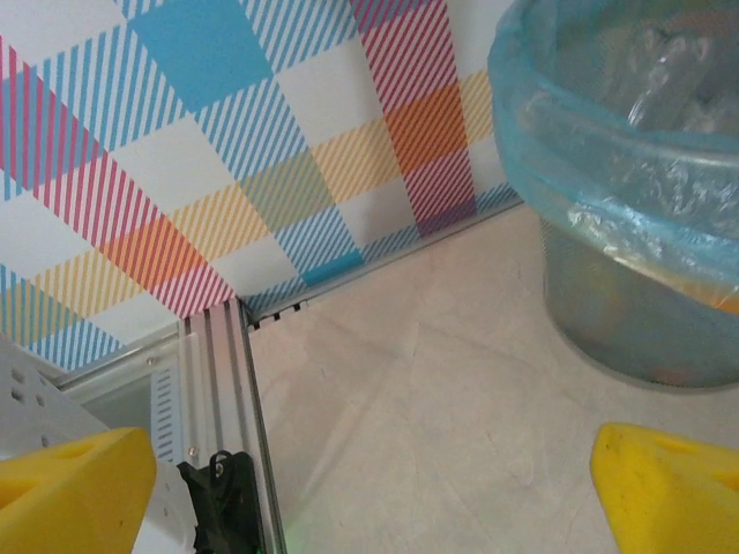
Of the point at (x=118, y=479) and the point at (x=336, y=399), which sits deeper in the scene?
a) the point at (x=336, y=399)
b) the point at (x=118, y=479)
a
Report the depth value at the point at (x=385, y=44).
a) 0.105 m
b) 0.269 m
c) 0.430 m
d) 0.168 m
c
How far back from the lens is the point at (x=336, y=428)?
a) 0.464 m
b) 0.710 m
a
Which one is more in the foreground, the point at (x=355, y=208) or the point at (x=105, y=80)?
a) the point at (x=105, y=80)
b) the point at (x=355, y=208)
a
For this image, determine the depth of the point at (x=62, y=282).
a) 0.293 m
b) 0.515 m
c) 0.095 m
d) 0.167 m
b
